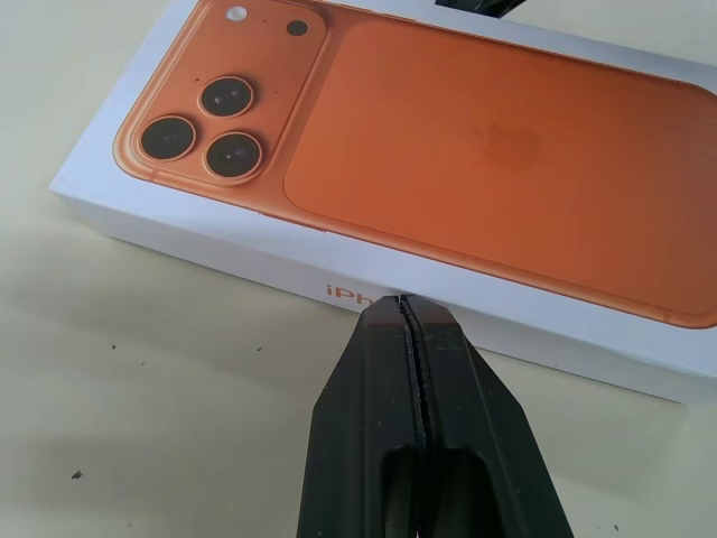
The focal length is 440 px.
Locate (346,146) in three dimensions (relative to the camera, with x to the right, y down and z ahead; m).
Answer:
(-0.003, -0.031, 0.110)

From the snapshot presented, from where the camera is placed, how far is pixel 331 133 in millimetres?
112

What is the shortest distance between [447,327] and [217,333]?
0.222 feet

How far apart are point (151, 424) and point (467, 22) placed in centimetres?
13.7

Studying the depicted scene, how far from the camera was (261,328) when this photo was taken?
0.390ft

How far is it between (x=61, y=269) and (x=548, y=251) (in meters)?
0.13

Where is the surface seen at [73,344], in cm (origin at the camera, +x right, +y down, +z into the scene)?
(-7.5, 1.9, 11.5)

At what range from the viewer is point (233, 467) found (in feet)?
0.33

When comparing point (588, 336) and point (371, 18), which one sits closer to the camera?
point (588, 336)

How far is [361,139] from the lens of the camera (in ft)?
0.36

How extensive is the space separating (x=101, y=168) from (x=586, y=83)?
0.412 feet

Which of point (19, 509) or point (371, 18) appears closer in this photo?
point (19, 509)

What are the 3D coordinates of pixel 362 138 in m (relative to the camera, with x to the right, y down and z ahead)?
(0.001, -0.033, 0.111)

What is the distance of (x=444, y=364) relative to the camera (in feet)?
0.22

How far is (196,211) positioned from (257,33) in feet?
0.19

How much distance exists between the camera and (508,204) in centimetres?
10.4

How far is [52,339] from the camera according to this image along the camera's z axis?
0.12m

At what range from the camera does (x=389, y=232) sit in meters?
0.10

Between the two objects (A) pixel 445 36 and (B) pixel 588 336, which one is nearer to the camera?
(B) pixel 588 336

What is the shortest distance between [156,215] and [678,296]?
120 mm

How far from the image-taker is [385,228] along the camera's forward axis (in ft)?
0.33
